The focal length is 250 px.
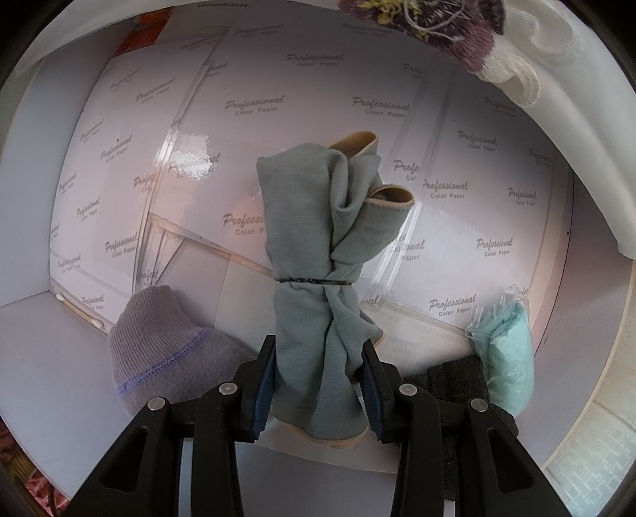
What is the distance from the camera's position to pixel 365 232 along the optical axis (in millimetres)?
85

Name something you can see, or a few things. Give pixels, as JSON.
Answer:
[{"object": "lilac knit sock", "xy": [167, 350]}]

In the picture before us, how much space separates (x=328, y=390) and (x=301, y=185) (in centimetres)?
8.2

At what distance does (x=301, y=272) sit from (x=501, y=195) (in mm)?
155

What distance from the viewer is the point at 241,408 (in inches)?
2.85

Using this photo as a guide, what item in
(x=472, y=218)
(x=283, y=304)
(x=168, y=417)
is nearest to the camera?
(x=168, y=417)

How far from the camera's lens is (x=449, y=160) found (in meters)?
0.129

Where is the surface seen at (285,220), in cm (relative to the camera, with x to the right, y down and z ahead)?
(-1.1, -2.0, 8.8)

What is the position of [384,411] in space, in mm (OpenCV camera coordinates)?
(23, 46, 71)

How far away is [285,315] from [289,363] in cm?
2.1

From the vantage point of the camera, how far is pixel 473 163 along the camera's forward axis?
12.9cm

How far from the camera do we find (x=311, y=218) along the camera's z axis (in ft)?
0.285

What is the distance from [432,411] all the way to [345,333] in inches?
1.78

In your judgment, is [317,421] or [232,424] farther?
[317,421]

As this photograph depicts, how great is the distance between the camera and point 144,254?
136 millimetres

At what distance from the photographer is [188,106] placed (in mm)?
121

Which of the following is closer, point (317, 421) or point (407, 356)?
point (317, 421)

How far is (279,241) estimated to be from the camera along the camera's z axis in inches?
3.59
